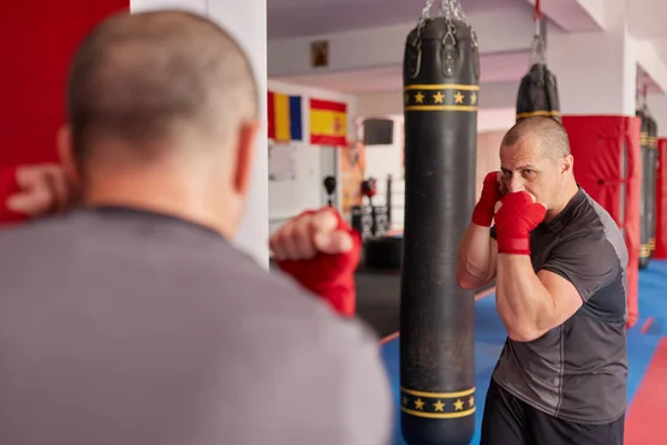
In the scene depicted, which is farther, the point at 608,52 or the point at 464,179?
the point at 608,52

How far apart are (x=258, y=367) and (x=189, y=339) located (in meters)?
0.07

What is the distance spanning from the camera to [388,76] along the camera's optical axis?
38.1 feet

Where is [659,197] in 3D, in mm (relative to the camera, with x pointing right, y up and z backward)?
(4871, 369, -10749)

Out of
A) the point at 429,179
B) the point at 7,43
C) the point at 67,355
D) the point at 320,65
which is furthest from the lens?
the point at 320,65

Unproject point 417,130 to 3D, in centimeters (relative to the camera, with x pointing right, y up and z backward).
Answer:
(39, 43, -335)

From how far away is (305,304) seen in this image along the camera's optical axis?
27.9 inches

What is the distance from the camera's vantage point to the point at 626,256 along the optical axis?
224cm

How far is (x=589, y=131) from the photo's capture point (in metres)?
5.71

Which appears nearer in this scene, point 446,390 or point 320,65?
point 446,390

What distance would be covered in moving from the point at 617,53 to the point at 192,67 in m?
6.30

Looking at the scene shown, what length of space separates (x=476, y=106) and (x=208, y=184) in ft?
9.30

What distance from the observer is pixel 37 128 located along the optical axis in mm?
1964

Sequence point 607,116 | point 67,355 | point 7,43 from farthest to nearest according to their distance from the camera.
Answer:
point 607,116
point 7,43
point 67,355

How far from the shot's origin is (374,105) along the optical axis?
14.2 m

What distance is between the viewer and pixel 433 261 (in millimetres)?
3404

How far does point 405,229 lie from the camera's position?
349 centimetres

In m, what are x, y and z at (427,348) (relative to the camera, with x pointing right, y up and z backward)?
(0.46, -0.61, -3.48)

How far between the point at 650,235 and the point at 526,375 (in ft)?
27.7

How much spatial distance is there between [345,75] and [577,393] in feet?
32.6

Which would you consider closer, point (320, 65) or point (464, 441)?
point (464, 441)

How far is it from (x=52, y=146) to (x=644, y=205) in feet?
29.1

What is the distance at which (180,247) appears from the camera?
0.71 meters
